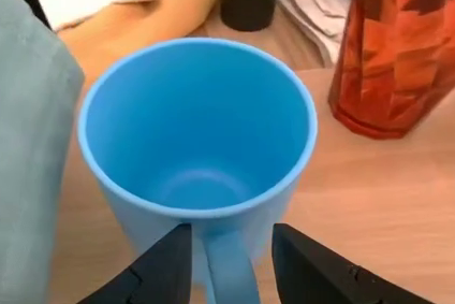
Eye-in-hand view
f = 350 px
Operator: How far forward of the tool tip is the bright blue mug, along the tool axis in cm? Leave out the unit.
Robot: 7.6
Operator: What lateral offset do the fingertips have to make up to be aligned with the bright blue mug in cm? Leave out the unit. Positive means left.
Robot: 1.3
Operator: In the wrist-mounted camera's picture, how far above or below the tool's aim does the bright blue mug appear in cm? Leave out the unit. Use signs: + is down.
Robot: -2.2
